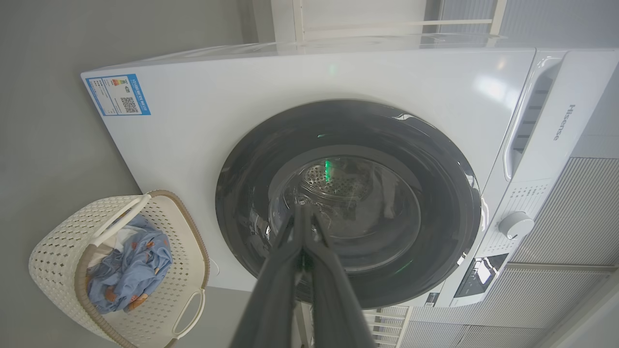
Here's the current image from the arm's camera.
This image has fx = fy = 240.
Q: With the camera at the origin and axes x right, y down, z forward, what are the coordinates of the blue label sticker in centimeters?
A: (-30.1, -11.2, 37.0)
